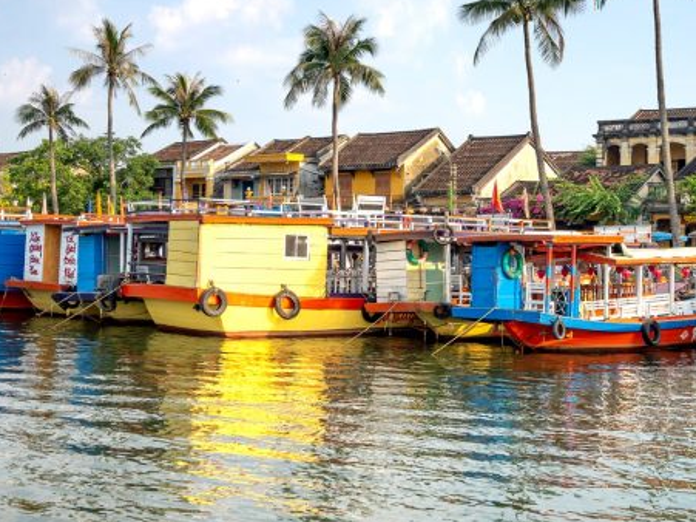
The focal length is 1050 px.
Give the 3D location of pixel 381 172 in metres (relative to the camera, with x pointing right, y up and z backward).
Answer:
(1.89, 4.84, -56.96)

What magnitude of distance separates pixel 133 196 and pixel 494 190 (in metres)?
21.9

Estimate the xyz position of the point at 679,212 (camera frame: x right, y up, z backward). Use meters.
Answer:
(14.63, 2.13, -44.93)

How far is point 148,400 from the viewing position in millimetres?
21191

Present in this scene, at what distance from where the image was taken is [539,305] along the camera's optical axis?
30251 mm

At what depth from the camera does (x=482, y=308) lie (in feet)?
98.7

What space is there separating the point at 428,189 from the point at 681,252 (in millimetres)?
25369

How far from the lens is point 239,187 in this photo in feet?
211

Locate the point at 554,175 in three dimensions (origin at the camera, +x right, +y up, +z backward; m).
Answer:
(10.77, 4.46, -53.63)

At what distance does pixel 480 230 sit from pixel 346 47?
14366mm

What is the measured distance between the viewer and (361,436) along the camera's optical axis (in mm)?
17549

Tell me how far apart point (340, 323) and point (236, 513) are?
829 inches

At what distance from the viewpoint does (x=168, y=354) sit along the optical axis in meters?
28.7

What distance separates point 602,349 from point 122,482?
59.2 feet

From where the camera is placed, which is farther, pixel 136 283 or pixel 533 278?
pixel 136 283

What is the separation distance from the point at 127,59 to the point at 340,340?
2831 centimetres

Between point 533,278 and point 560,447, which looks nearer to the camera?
point 560,447

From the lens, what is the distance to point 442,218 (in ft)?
127

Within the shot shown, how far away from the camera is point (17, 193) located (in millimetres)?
63346

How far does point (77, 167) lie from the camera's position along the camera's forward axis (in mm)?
64899

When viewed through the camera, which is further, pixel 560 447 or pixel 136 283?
pixel 136 283

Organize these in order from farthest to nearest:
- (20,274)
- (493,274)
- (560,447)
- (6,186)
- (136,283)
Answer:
(6,186), (20,274), (136,283), (493,274), (560,447)

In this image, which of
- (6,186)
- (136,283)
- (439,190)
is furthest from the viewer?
(6,186)
